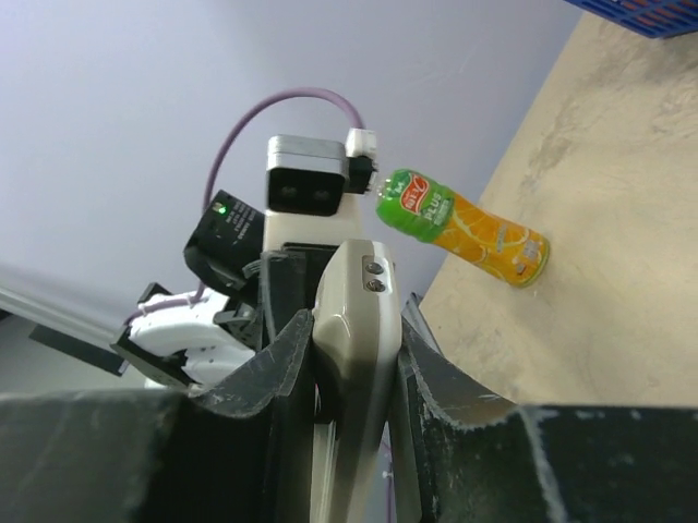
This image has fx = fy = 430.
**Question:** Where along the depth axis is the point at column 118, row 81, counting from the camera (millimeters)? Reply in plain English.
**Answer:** In camera coordinates, the point at column 118, row 81 has a depth of 663 millimeters.

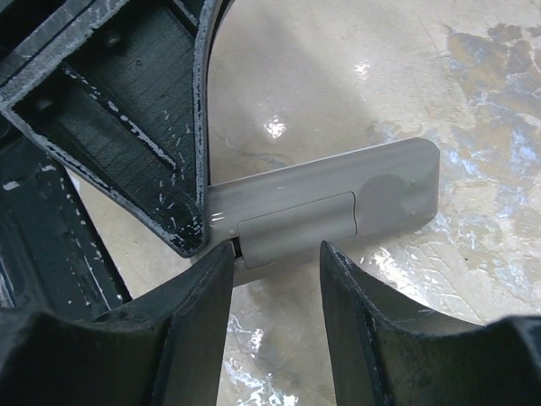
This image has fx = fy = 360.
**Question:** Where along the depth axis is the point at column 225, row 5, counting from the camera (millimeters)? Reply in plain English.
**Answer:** In camera coordinates, the point at column 225, row 5 has a depth of 150 millimeters.

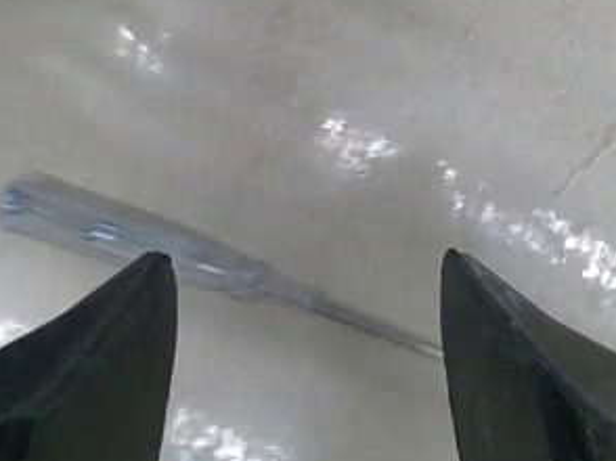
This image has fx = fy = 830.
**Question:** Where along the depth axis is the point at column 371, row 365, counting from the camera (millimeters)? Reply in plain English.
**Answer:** In camera coordinates, the point at column 371, row 365 has a depth of 221 millimeters.

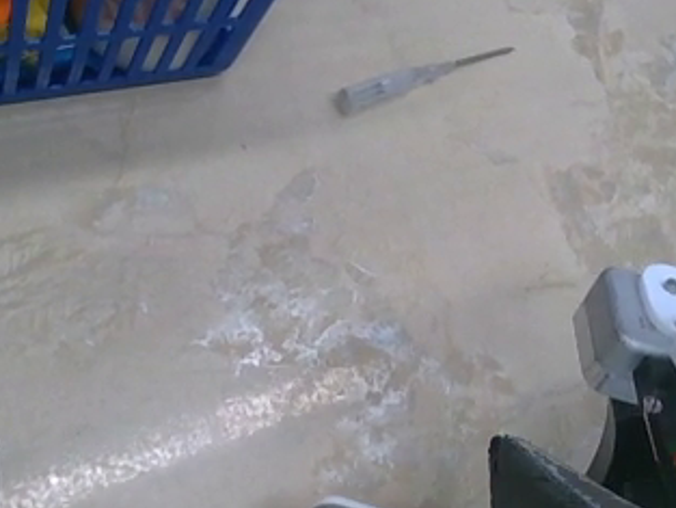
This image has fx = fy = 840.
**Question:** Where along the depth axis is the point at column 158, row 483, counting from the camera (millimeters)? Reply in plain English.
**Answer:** In camera coordinates, the point at column 158, row 483 has a depth of 353 millimeters.

